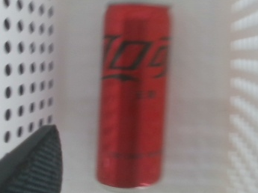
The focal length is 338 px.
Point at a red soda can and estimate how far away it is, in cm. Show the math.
Position in the image: (135, 111)
Edge pixels: (101, 94), (165, 97)
Span in the image = √((165 − 101)² + (97 − 94)²) = 64 px
Real span ≈ 4.4 cm
Depth = focal length × real span / span in the image = 338 × 4.4 / 64 = 23.2 cm
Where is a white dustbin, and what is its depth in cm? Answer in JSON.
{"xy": [256, 37], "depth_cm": 22.8}
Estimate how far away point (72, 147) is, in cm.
28.4
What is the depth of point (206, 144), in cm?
27.0
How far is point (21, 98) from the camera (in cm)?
23.7
